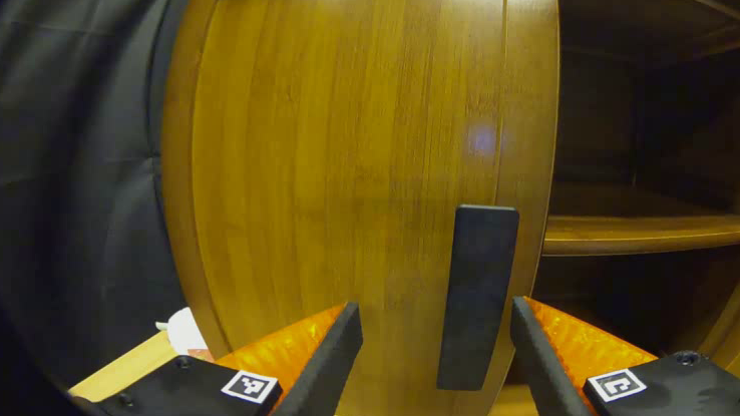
[request] Find the depth of the spot at (425, 350). Give it in centimeters. Number only.
[reply] 22.7
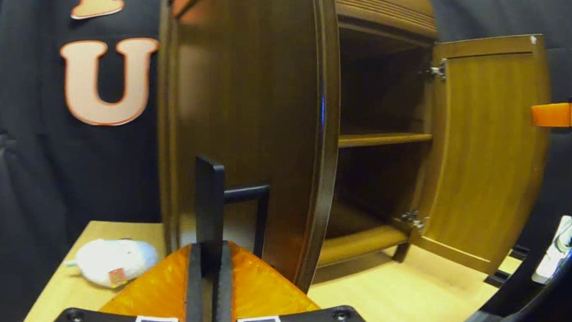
[request] Find the depth of the spot at (418, 58). Give it in centimeters. Number only.
[reply] 53.4
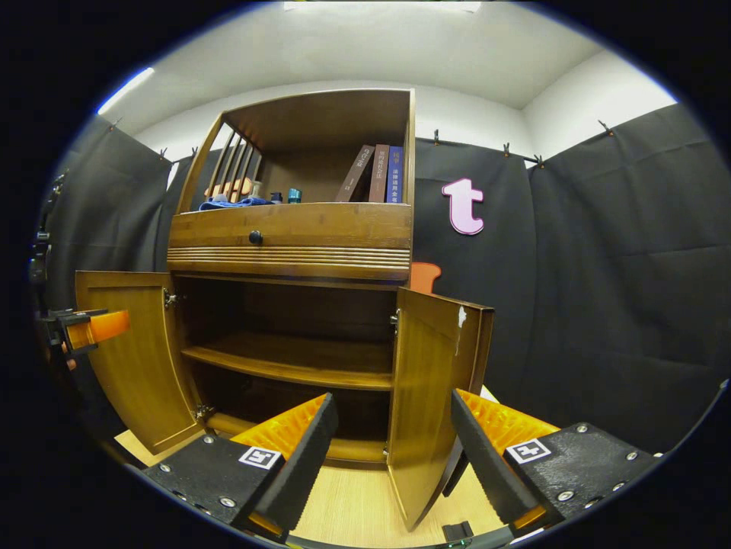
[request] Find the depth of the spot at (444, 257). Give it in centimeters. Number only.
[reply] 96.4
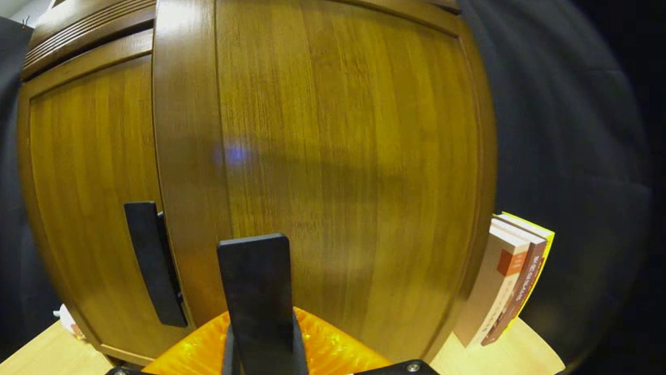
[request] Find the depth of the spot at (65, 247). Give it in centimeters. Number only.
[reply] 17.8
